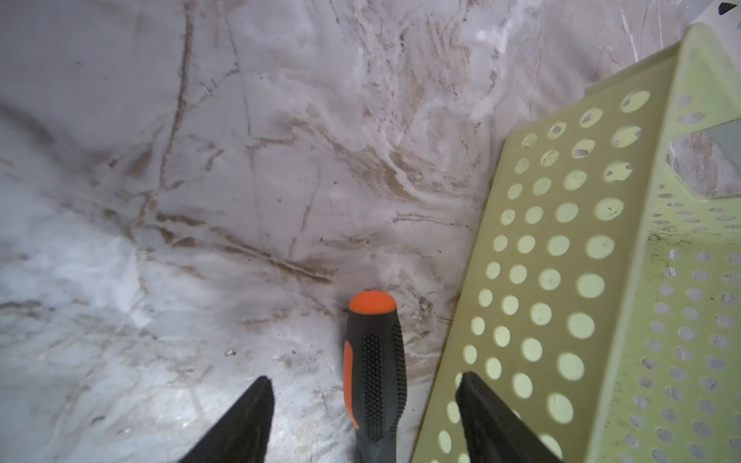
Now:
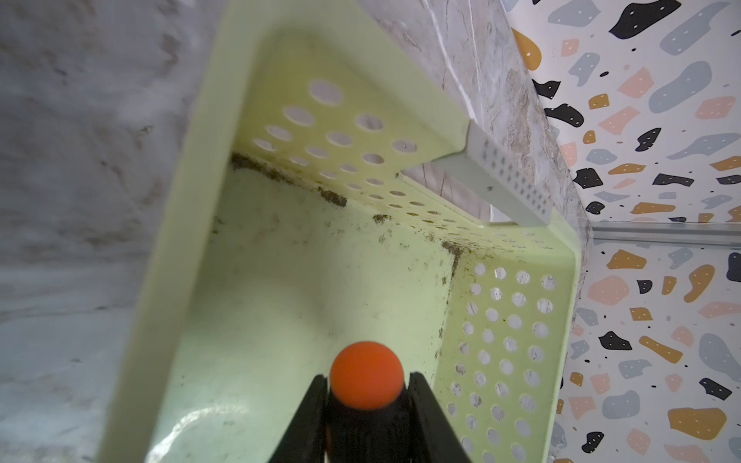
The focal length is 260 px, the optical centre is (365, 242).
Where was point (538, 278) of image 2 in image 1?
out of view
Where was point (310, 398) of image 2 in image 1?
on the gripper
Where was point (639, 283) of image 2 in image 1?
out of view
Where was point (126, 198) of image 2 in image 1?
[470, 160]
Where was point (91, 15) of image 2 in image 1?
[470, 62]
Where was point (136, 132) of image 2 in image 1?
[478, 123]
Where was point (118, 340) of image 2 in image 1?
[458, 242]
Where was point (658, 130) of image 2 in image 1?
out of view
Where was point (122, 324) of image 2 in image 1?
[461, 233]
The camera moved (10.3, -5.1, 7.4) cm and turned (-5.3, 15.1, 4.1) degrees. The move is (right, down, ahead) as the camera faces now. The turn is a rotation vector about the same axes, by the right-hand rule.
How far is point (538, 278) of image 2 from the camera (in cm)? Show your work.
Match in image 1: out of view, so can't triangulate
Depth ≈ 17.5 cm
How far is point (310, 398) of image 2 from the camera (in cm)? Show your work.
Match in image 1: it moves with the camera, so can't triangulate
Depth ≈ 8.0 cm
